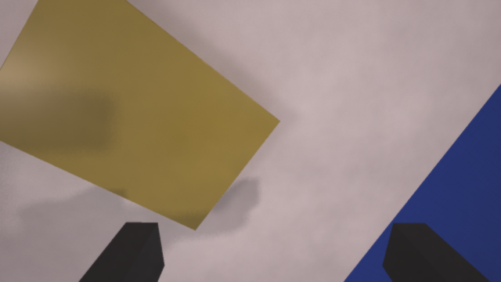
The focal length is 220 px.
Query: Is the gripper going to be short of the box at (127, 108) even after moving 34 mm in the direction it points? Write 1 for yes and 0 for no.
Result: 1
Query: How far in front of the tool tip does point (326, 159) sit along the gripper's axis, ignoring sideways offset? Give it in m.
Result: 0.115 m.
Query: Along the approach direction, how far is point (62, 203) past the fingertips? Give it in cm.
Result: 7.0 cm forward.
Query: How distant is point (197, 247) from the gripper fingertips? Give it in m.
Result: About 0.140 m straight-line.
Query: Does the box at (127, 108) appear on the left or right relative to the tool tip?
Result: Should be left.
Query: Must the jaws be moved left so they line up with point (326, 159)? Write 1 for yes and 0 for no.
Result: 0
